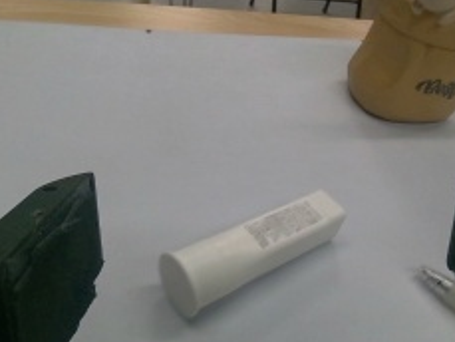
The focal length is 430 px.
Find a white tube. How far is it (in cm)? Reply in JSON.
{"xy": [211, 267], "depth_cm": 16.5}
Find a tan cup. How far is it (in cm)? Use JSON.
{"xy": [418, 56], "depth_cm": 27.3}
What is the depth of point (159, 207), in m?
0.214
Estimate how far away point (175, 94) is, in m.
0.290
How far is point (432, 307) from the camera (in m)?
0.197
